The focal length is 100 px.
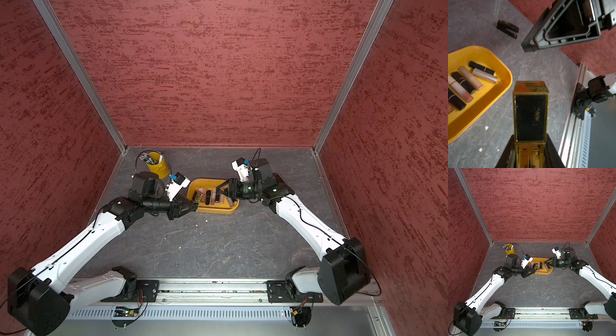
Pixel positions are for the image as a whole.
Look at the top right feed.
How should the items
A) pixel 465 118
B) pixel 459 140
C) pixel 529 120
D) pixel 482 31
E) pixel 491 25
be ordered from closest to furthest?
pixel 529 120
pixel 459 140
pixel 465 118
pixel 482 31
pixel 491 25

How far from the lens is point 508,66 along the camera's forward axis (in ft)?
1.315

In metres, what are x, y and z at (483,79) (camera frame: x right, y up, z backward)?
(-0.165, 0.015, -0.324)

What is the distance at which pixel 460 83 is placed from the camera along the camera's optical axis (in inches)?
10.69

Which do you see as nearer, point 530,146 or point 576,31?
point 530,146

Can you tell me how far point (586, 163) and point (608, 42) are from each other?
23.65 inches

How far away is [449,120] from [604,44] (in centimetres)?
79.7

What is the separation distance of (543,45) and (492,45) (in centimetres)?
36.6

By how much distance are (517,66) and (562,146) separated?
0.337m

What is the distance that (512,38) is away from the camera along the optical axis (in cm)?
49.0

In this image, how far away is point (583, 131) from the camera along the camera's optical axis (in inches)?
16.98

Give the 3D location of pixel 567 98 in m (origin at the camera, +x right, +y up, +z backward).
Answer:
(0.176, -0.066, -0.485)

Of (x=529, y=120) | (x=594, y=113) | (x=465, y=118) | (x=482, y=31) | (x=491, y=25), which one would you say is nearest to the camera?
(x=529, y=120)

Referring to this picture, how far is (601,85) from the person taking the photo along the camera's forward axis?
0.390 m

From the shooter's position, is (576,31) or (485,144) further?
(485,144)

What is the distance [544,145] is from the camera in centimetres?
7.5

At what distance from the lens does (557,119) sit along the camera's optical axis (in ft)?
1.313

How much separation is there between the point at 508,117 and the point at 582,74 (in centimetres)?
55.6

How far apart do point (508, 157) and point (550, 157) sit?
28mm

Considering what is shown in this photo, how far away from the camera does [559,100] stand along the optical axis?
1.484 ft

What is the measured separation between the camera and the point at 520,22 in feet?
1.931

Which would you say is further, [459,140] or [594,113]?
[594,113]

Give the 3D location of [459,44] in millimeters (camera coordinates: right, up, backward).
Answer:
(-260, 131, -341)
